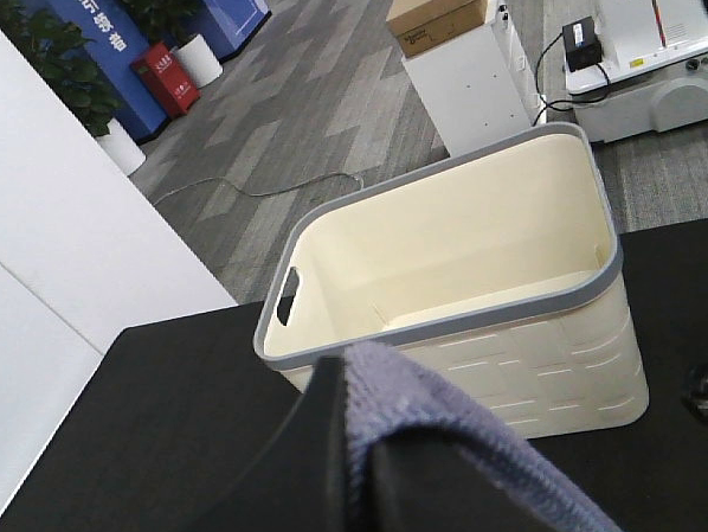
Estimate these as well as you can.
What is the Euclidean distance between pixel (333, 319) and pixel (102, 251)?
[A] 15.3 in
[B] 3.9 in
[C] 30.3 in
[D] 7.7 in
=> C
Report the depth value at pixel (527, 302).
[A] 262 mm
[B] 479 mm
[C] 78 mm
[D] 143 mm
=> B
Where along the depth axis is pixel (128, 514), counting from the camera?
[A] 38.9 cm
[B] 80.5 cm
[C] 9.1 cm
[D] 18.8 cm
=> B
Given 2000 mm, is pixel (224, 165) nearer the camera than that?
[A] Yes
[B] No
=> B
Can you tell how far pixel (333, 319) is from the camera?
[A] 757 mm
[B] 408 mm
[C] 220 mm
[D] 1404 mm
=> A
